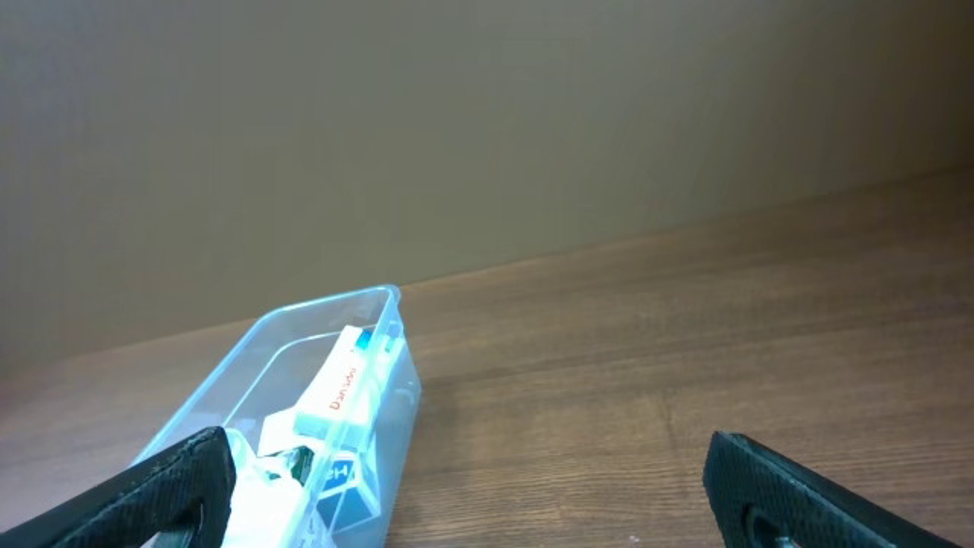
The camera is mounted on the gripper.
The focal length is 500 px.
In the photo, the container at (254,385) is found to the left of the gripper.
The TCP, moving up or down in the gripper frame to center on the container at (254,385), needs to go 181 mm down.
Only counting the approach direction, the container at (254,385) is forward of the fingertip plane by 256 mm.
